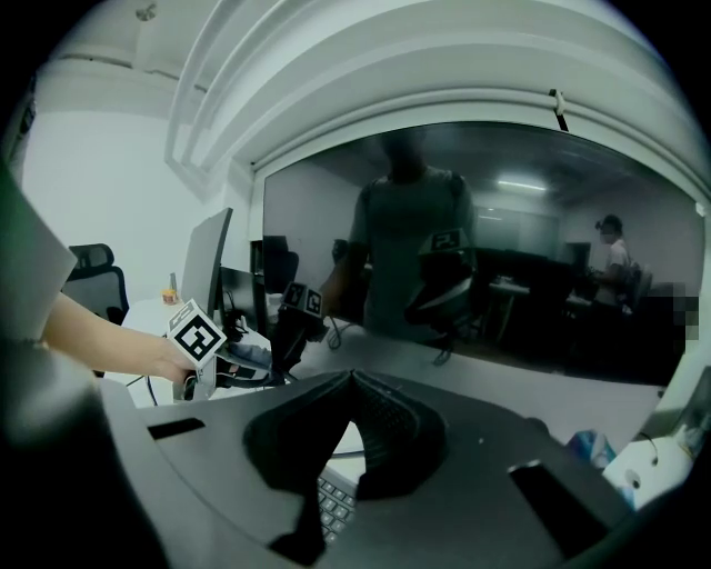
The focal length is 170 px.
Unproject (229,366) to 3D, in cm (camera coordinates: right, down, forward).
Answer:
(-20.6, 13.0, 22.1)

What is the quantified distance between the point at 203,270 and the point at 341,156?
0.441 m

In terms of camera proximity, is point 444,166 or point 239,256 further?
point 239,256

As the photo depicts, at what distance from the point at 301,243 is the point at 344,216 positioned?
2.79 inches

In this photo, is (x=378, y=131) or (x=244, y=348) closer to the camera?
(x=244, y=348)

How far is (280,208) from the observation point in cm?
21.2

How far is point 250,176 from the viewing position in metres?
1.003

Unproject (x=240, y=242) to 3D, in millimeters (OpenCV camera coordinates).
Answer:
(-838, -316, 1063)

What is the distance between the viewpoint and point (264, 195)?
228 millimetres

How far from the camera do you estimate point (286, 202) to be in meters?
0.204

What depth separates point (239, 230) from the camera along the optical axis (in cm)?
104.2

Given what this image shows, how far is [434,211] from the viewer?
12.0cm

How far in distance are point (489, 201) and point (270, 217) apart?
10.43 inches

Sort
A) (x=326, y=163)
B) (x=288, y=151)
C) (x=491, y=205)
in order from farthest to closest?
1. (x=288, y=151)
2. (x=326, y=163)
3. (x=491, y=205)

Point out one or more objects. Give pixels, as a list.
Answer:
- monitor (500, 256)

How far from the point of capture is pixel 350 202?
0.156 m

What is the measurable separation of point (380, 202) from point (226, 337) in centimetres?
27.5

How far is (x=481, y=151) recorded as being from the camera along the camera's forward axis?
90 millimetres
